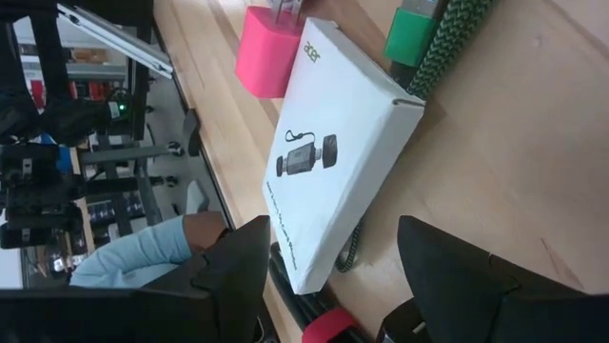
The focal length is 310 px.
<question>The white printed box located at (332, 151), the pink block located at (265, 50): which is nearer to the fingertips?</question>
<answer>the white printed box</answer>
